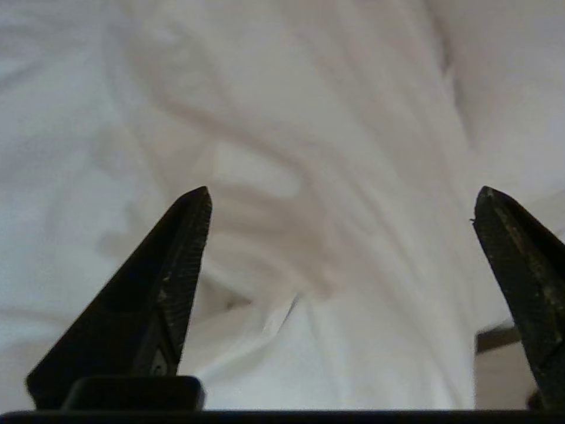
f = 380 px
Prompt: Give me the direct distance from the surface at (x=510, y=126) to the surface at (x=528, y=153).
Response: 3.9 cm

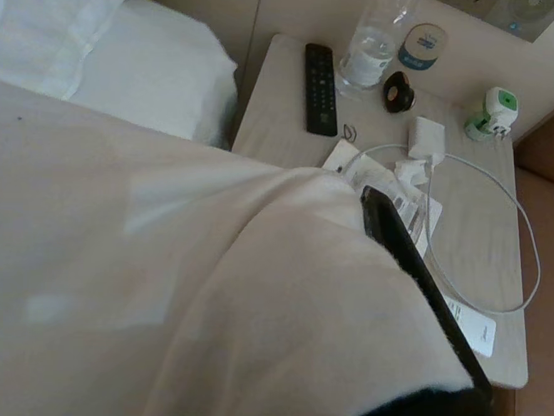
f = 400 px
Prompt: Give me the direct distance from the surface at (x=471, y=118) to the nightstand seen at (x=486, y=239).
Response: 22.6 cm

